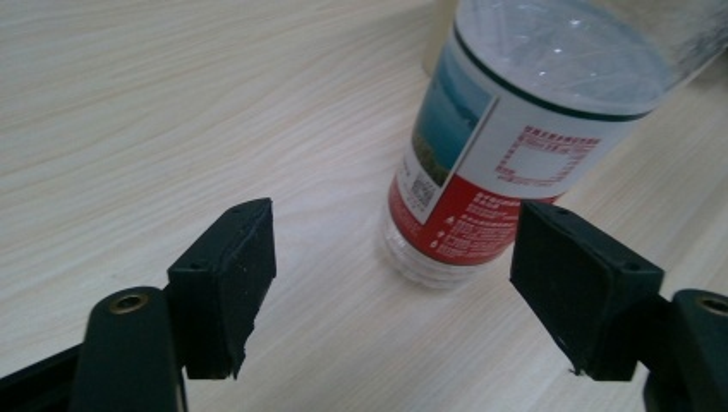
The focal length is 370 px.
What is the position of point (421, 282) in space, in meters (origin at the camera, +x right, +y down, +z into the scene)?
(0.030, 0.039, 0.192)

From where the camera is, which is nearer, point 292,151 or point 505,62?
point 505,62

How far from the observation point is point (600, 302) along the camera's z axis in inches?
2.77

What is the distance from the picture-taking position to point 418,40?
32.6 cm

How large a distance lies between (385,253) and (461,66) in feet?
0.376

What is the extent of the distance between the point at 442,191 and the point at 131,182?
7.15 inches

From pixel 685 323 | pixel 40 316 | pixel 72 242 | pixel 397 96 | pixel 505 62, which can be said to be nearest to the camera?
pixel 685 323

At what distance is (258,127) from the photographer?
24.9 centimetres

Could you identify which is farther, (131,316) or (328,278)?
(328,278)

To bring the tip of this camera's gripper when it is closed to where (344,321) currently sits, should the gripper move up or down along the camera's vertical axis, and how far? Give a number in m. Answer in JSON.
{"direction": "down", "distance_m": 0.050}

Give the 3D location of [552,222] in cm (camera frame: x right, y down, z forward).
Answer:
(4.3, 0.4, 8.6)

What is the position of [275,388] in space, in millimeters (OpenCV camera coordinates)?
(-39, 81, 165)

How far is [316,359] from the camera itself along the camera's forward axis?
17.4cm

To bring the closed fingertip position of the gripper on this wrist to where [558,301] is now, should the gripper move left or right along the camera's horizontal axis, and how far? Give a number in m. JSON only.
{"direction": "right", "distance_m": 0.034}

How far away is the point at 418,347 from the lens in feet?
0.595

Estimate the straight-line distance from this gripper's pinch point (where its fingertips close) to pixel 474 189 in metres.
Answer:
0.037

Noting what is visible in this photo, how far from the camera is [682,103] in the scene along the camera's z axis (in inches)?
12.43

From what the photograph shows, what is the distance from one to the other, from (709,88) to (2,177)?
0.536 metres

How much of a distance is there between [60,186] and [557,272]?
0.824 feet

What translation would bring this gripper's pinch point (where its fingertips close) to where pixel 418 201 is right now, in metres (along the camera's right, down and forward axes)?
(0.012, -0.009, 0.038)

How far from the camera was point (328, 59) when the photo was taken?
0.298 metres

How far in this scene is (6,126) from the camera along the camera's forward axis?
22.8 centimetres

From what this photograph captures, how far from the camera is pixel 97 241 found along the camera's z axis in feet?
0.638

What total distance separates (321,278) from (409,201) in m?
0.069

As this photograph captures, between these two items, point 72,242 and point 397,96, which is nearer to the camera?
point 72,242

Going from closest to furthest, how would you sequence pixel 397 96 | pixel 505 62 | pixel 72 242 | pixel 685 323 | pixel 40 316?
1. pixel 685 323
2. pixel 505 62
3. pixel 40 316
4. pixel 72 242
5. pixel 397 96

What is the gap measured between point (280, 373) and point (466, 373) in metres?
0.087
